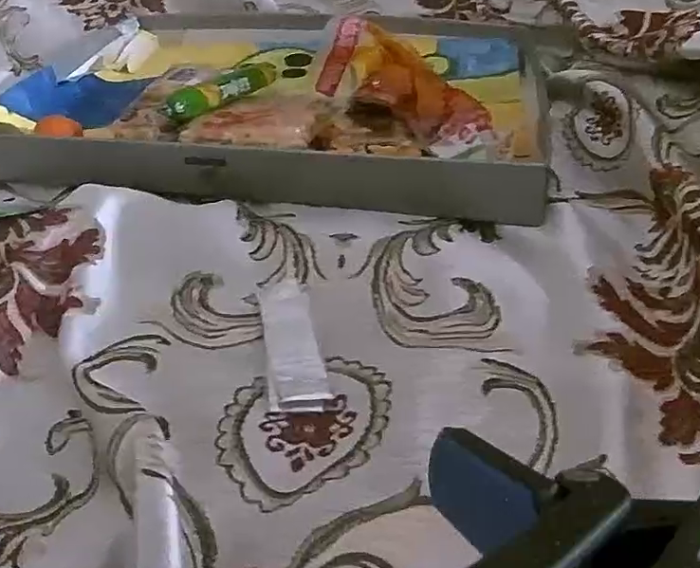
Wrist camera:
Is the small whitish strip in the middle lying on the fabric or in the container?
Fabric

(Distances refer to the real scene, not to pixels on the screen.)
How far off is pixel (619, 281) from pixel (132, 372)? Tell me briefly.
approx 22.4 centimetres

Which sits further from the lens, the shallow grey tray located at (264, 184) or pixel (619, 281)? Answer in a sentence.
The farther one is the shallow grey tray located at (264, 184).

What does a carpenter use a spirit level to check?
Whether a surface is level or plumb

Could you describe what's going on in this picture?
A shallow grey tray holding colourful wrapped items sits on a pale fabric with dark red and grey-green ornamental patterns. A small whitish packet or strip lies on the fabric in front of it. Part of a dark gripper shows in the bottom right corner.

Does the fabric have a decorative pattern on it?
Yes, it has swirling scrolls and leafy designs.

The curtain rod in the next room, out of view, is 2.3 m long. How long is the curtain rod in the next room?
2.3 m

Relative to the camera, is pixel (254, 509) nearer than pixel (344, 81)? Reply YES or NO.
YES.

